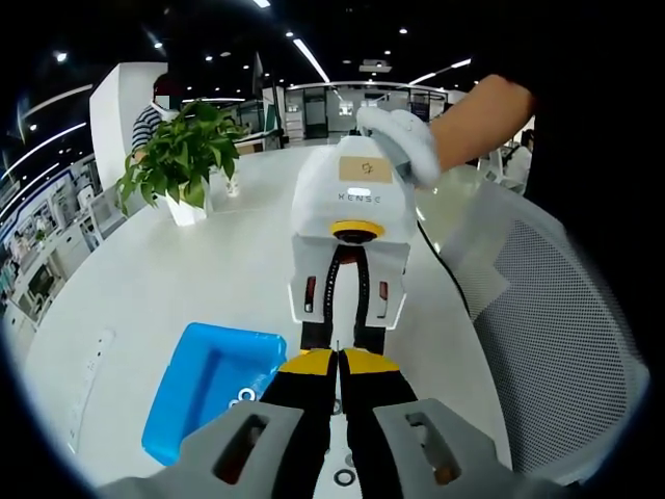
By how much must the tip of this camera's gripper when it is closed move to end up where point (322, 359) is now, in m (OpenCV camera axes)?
(-0.010, -0.005, -0.017)

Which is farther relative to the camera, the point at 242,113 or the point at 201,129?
the point at 242,113

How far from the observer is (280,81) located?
4425mm

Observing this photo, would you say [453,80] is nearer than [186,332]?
No

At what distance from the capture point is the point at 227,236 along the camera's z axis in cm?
45.9

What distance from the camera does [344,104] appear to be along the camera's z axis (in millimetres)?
5066

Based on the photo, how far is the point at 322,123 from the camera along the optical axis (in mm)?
5405

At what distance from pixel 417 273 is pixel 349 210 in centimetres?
27.0

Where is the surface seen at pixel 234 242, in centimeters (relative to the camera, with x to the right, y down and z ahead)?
(-22.0, -1.6, 43.6)

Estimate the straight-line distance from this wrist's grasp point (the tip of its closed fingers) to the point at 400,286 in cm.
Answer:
6.7

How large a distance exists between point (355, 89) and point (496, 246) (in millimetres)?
6254

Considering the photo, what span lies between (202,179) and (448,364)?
1.955 feet

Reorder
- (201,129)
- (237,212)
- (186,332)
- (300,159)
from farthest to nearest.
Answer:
(300,159)
(237,212)
(201,129)
(186,332)

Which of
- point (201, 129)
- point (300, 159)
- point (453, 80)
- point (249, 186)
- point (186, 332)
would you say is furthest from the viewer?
point (453, 80)

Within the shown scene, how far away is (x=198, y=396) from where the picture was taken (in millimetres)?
168

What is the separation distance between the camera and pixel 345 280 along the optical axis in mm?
330

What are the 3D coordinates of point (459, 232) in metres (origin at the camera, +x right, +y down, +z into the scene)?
(0.223, -0.032, 0.353)

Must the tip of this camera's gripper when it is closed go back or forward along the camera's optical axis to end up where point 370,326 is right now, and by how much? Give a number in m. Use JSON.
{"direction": "forward", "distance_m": 0.036}

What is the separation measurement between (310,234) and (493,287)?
0.301m

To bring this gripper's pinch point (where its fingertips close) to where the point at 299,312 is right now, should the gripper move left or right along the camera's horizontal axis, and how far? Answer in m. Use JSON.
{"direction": "left", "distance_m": 0.031}

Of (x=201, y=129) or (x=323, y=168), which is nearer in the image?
(x=323, y=168)

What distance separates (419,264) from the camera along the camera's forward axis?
0.349 metres

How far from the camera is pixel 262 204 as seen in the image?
0.600 meters

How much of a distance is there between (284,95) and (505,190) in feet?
21.419

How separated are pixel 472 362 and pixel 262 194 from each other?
69.1 cm

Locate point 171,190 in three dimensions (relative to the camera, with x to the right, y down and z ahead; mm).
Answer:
(-384, -138, 393)

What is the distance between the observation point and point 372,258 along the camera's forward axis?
0.513 ft
